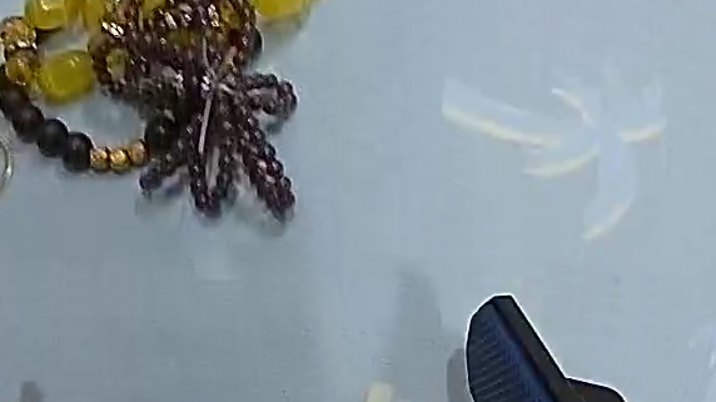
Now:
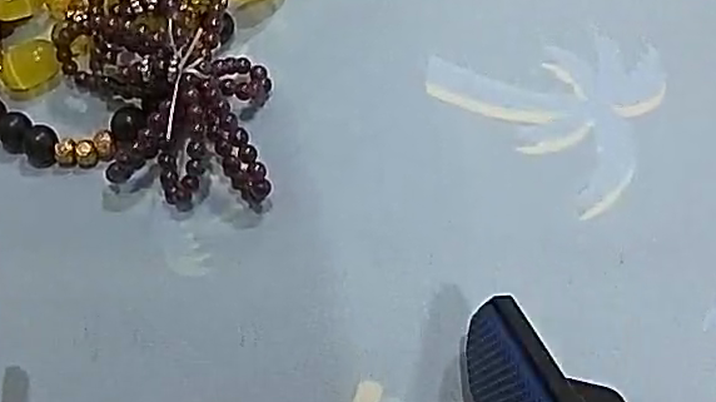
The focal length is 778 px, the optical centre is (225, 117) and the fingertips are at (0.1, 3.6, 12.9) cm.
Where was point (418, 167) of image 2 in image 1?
[432, 184]
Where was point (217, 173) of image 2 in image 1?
[243, 183]
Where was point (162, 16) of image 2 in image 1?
[195, 33]
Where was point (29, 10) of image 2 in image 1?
[65, 20]
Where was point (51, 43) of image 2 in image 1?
[87, 53]
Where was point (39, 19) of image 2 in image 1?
[74, 28]
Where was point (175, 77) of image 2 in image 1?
[208, 93]
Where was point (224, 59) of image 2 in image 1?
[253, 75]
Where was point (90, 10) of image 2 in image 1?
[126, 24]
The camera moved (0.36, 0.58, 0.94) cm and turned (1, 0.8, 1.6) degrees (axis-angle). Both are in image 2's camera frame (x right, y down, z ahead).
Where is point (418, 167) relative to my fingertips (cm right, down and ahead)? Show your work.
Same point in image 1: (432, 184)
Lens distortion: small
Corrected for the turn = (432, 184) rotated by (-1, -0.8, -1.6) degrees = (423, 192)
Shift in y = 192 − 167 = 25 px
Pixels from centre = 192 − 117 = 75 px
Depth = (focal length × move down − pixels from centre × move ahead) ÷ shift = (778 × 0.58 − 75 × 0.94) ÷ 25 = (451.24 − 70.5) ÷ 25 = 380.74 ÷ 25 = 15.2 cm
Right of the camera = (x − centre x) × depth ÷ focal length = (418 − 225) × 15.2 ÷ 778 = 3.8 cm
Down from the camera = (y − centre y) × depth ÷ focal length = (167 − 117) × 15.2 ÷ 778 = 1.0 cm
From the fingertips = (right, down, depth) − fingertips = (3.8, 1.0, 15.2) − (0.1, 3.6, 12.9) = (3.7, -2.6, 2.3) cm
Is that point where the fingertips would close? no
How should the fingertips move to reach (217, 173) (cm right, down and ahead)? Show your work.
Same point in image 1: (243, 183)
Lens distortion: small
Corrected for the turn = (243, 183) rotated by (-1, -0.8, -1.6) degrees = (234, 196)
Shift in y = 196 − 173 = 23 px
Pixels from centre = 196 − 117 = 79 px
Depth = (focal length × move down − pixels from centre × move ahead) ÷ shift = (778 × 0.58 − 79 × 0.94) ÷ 23 = (451.24 − 74.26) ÷ 23 = 376.98 ÷ 23 = 16.4 cm
Right of the camera = (x − centre x) × depth ÷ focal length = (217 − 225) × 16.4 ÷ 778 = -0.2 cm
Down from the camera = (y − centre y) × depth ÷ focal length = (173 − 117) × 16.4 ÷ 778 = 1.2 cm
From the fingertips = (right, down, depth) − fingertips = (-0.2, 1.2, 16.4) − (0.1, 3.6, 12.9) = (-0.3, -2.4, 3.5) cm
Is that point where the fingertips would close? no
